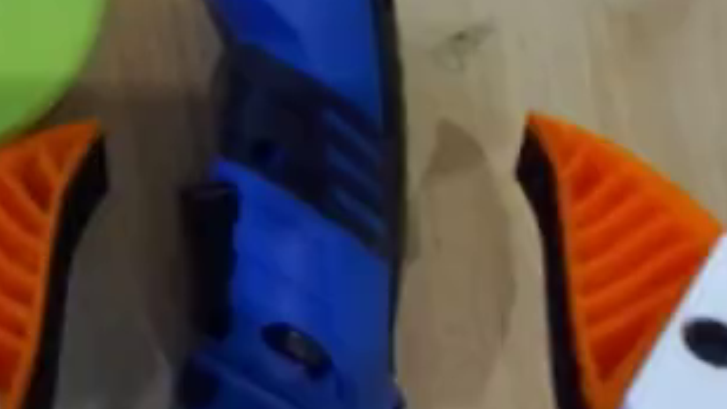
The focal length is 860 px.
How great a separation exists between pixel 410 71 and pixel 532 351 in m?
0.094

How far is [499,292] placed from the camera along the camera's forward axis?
25.8 cm

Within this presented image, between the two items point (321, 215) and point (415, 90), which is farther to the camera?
point (415, 90)

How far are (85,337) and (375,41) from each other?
10.0 cm

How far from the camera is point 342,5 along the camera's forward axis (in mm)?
184

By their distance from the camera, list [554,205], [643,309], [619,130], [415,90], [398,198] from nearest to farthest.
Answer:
[643,309] → [554,205] → [398,198] → [415,90] → [619,130]

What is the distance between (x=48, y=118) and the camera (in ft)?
0.639

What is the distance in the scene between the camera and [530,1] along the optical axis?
246mm

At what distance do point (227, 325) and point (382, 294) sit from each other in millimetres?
37

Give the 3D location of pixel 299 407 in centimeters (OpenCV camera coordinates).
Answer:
(-1.5, 4.7, 20.5)

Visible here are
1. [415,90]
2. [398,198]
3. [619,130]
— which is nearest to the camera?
[398,198]

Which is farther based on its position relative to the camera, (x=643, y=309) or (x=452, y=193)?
(x=452, y=193)

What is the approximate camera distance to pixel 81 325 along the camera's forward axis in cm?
20.7

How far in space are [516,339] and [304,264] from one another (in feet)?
0.328

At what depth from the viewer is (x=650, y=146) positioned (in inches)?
10.73

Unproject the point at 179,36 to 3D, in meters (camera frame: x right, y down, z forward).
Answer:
(-0.045, -0.041, 0.205)

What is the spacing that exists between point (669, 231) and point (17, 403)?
124 mm

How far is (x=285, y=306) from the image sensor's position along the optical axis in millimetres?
189

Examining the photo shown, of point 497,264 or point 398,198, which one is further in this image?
point 497,264

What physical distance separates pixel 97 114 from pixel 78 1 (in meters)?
0.034

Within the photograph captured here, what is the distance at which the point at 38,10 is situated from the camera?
171 mm

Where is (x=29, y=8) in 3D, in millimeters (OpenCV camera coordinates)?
(-69, -40, 170)

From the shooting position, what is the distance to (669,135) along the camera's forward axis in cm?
27.5
